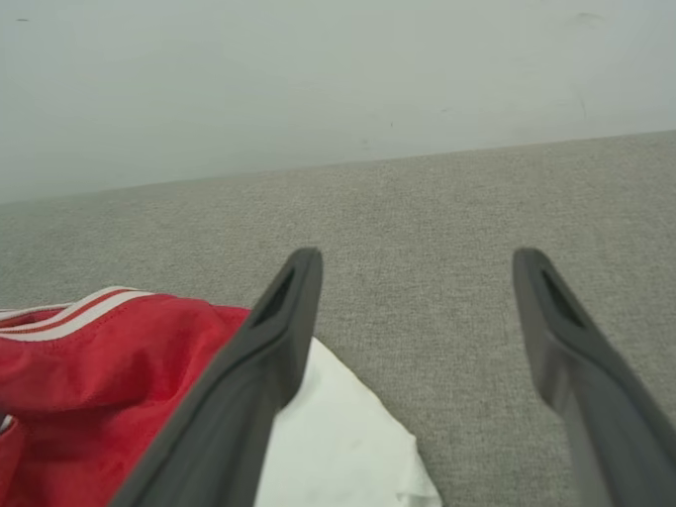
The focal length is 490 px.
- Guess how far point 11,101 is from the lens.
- 680 millimeters
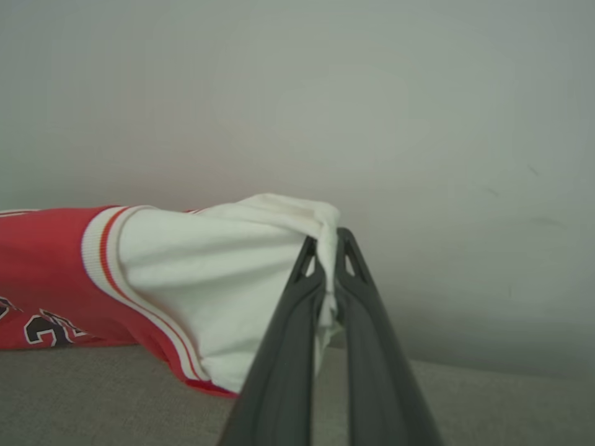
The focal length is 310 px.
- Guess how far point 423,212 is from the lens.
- 277 millimeters
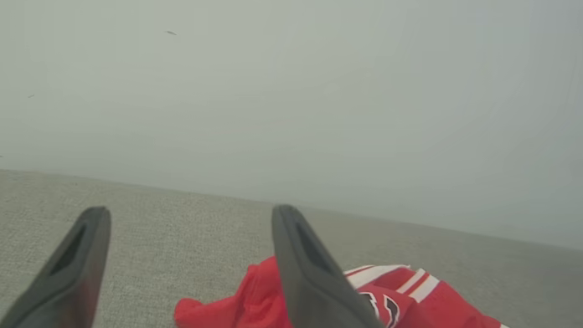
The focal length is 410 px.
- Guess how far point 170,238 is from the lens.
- 369 millimeters
